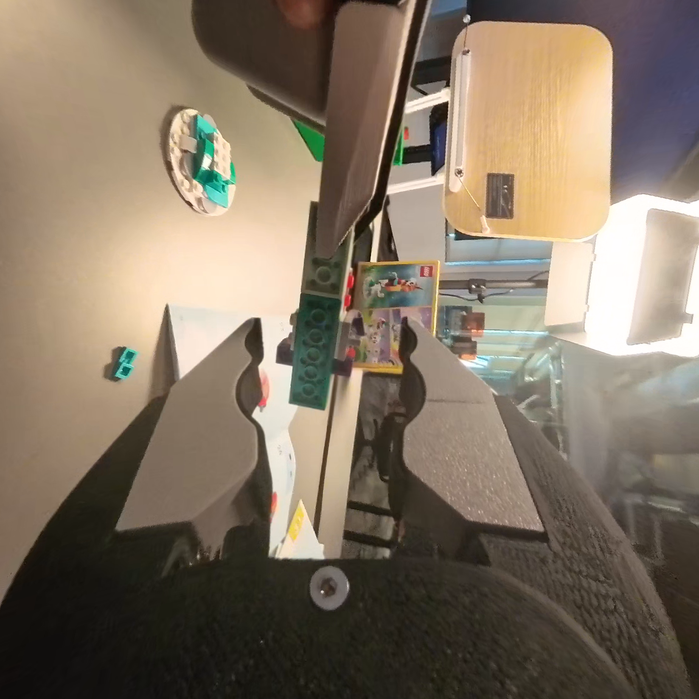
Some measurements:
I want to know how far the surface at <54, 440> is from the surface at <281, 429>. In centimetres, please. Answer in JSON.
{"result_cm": 22.5}
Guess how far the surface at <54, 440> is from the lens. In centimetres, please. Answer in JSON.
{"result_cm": 14.8}
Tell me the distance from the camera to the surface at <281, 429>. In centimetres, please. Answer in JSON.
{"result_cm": 36.1}
